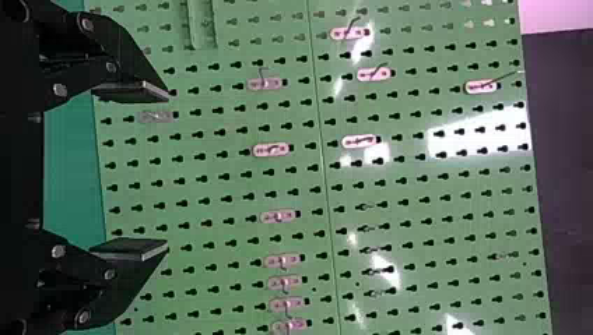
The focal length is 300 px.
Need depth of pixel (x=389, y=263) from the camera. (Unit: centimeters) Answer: 71.6 centimeters
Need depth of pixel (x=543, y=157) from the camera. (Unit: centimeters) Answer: 94.1 centimeters
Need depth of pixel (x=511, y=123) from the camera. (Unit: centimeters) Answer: 72.6 centimeters
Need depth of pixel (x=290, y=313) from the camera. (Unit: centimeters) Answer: 70.9 centimeters
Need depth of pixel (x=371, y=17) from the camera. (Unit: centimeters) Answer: 71.7 centimeters
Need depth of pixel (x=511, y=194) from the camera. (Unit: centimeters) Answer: 72.5 centimeters
